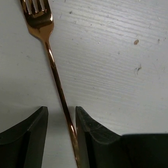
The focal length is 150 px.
- the copper fork located at (53, 69) forward distance from tips along the gripper's pointing direction: 2.3 centimeters
- lateral move to align with the copper fork located at (53, 69): 0.6 centimeters to the left
